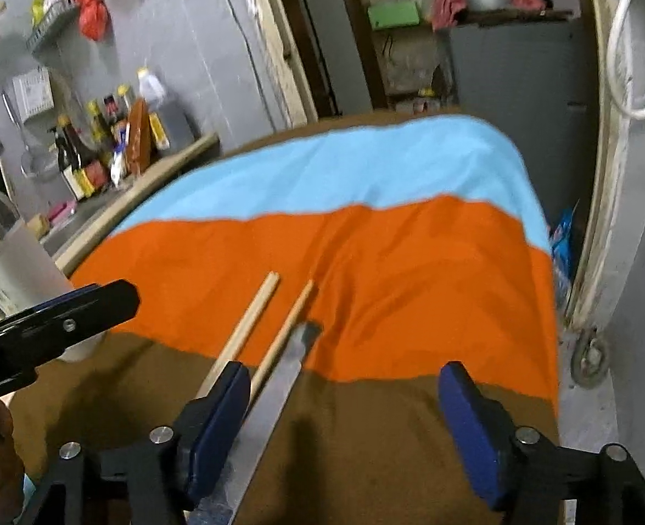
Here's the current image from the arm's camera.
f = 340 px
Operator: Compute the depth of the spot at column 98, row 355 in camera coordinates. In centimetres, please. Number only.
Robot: 23.6
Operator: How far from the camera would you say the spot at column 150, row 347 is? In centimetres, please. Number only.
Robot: 22.0
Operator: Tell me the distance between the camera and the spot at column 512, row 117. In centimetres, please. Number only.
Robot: 84.6
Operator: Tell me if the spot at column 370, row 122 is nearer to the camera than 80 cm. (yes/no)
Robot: Yes
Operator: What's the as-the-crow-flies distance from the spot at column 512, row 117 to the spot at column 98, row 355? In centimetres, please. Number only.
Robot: 111.3
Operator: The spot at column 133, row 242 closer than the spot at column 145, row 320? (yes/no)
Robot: No
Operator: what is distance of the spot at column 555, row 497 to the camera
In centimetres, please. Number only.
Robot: 4.6
